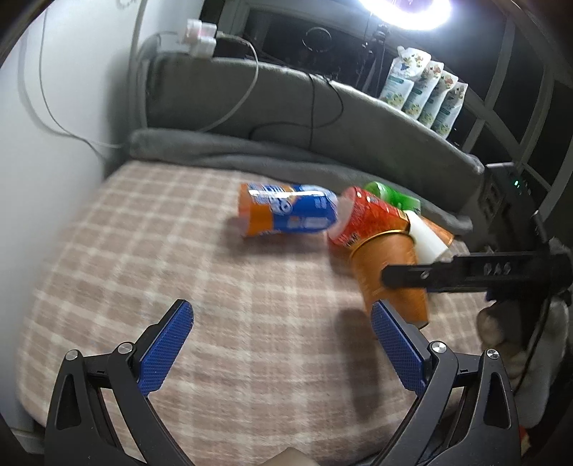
the grey folded blanket near (x=251, y=151) camera range (cm): 37.5
camera depth of the point at (x=443, y=298) (cm): 29.2
closest to lens, the point at (x=343, y=392) or the point at (x=312, y=217): point at (x=343, y=392)
